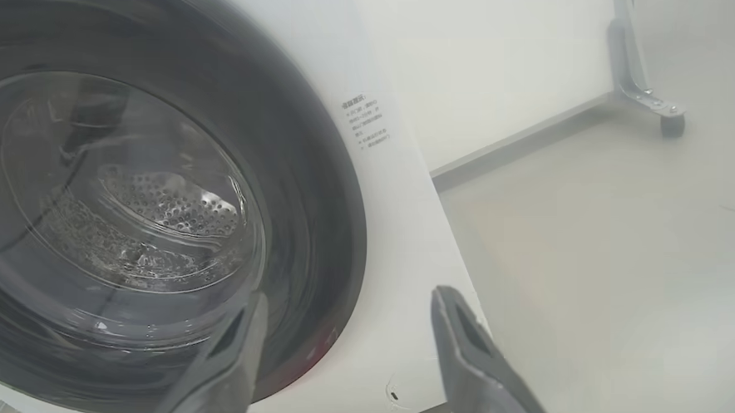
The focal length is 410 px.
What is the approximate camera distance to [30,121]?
34.1 cm

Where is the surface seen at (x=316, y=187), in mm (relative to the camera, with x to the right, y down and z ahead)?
(-45, -16, 358)

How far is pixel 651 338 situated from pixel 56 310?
70.5cm

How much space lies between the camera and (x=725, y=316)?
470 millimetres

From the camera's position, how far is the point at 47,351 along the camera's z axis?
15.40 inches

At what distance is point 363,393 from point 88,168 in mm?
433

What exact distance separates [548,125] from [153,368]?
36.71 inches

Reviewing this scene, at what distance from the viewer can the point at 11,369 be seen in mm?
369

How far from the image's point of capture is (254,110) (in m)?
0.326

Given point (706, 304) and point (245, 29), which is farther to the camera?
point (706, 304)

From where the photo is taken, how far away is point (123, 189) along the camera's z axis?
419mm

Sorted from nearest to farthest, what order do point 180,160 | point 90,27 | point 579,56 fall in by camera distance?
point 90,27
point 180,160
point 579,56

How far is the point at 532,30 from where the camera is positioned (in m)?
0.885

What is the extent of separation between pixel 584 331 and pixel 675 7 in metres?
0.831

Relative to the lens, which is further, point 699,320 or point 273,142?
point 699,320

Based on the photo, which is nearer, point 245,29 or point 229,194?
point 245,29

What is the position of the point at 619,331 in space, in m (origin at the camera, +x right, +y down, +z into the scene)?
(0.334, 0.166, 0.538)

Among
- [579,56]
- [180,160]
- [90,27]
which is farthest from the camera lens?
[579,56]

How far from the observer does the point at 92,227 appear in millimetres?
423

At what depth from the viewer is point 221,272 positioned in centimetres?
47.4

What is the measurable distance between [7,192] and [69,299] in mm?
131

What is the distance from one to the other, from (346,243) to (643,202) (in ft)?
1.775

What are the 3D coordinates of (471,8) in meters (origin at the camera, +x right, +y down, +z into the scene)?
(0.195, -0.373, 0.843)
